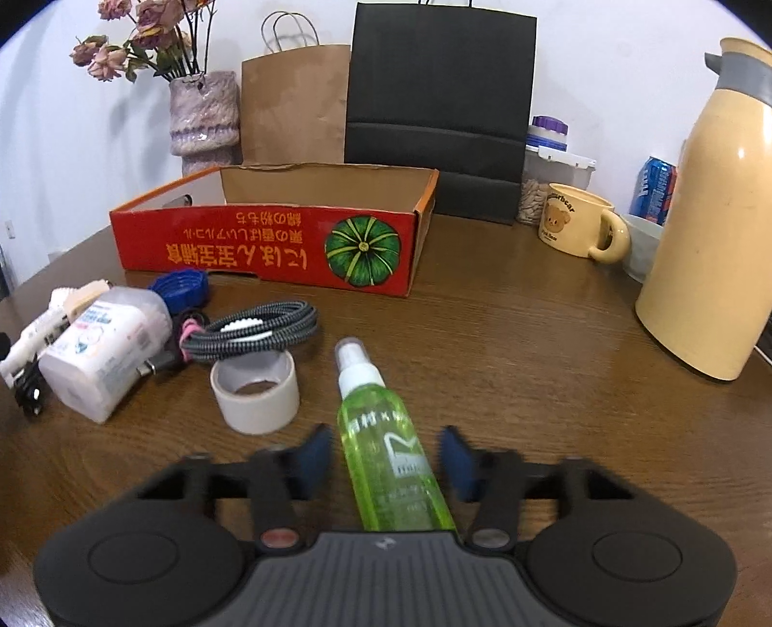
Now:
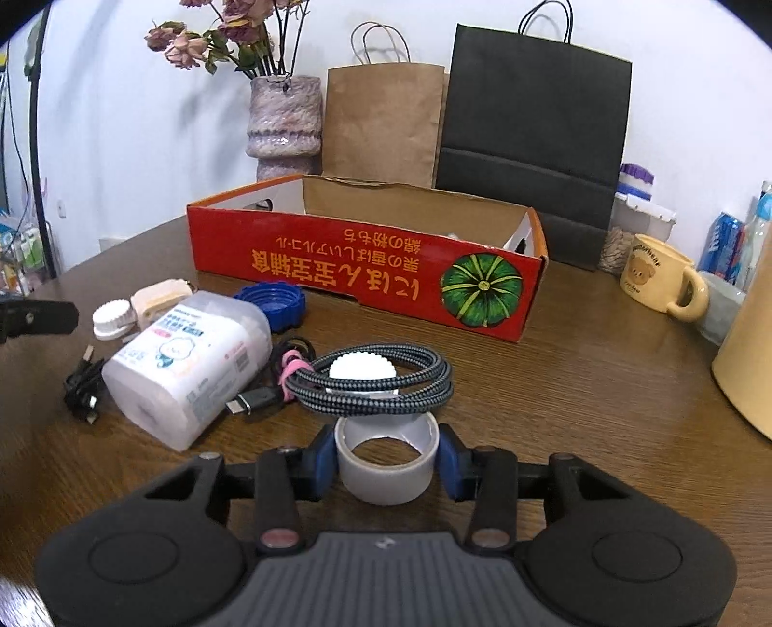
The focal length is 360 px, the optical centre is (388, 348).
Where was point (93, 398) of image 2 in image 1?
[36, 391]
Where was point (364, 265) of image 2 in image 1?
[257, 243]
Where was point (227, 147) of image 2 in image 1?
[155, 149]
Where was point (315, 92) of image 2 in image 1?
[229, 86]
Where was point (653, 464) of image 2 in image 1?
[546, 403]
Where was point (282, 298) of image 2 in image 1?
[189, 283]
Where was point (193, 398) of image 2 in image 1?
[102, 374]
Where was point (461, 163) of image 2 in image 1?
[367, 135]
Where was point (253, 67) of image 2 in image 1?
[170, 70]
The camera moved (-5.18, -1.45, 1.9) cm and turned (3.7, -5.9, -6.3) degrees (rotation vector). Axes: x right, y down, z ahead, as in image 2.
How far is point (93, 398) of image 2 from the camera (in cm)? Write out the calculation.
Match in image 1: (36, 391)
Lens distortion: too large to triangulate
Estimated depth ~ 15.4 cm
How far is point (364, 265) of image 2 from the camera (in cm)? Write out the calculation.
Match in image 1: (257, 243)
Lens distortion: too large to triangulate
Estimated depth ~ 26.9 cm
